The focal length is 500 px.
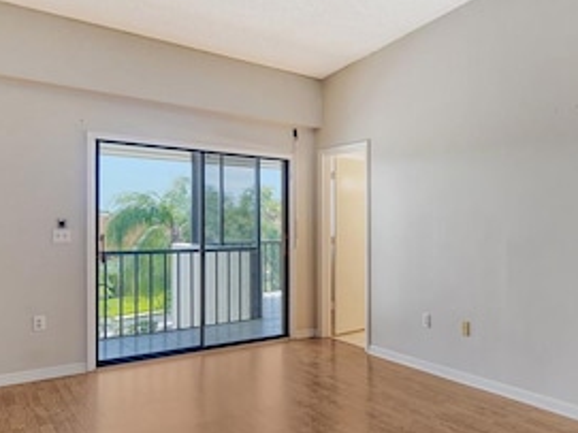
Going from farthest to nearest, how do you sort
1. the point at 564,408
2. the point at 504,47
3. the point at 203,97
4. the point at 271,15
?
the point at 203,97 > the point at 271,15 > the point at 504,47 > the point at 564,408

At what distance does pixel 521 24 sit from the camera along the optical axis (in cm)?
336

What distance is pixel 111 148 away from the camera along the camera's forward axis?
17.0 feet

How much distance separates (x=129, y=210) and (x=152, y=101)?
1021 mm

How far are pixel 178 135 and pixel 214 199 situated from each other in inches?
27.8

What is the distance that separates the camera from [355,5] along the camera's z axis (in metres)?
4.02

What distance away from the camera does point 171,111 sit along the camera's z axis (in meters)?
5.28

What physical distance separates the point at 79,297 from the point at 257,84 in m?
2.56

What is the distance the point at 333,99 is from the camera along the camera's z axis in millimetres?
5673

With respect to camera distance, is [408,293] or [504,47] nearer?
[504,47]

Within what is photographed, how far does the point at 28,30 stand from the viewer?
15.3ft

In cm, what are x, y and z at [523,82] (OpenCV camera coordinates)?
(167, -97, 333)

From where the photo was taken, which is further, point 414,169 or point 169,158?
point 169,158

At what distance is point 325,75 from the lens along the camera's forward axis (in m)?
5.76

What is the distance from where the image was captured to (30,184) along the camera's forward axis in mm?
4786

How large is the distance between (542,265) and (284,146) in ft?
11.1

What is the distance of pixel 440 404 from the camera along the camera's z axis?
131 inches

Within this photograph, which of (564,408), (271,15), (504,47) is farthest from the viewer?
(271,15)

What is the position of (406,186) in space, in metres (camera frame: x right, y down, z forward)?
(1.11, -0.28, 4.55)

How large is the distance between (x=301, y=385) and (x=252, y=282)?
75.7 inches

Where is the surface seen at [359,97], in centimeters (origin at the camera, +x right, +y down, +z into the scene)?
(77, -123, 526)

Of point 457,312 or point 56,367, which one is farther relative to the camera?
point 56,367

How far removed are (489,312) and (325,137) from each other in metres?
2.97
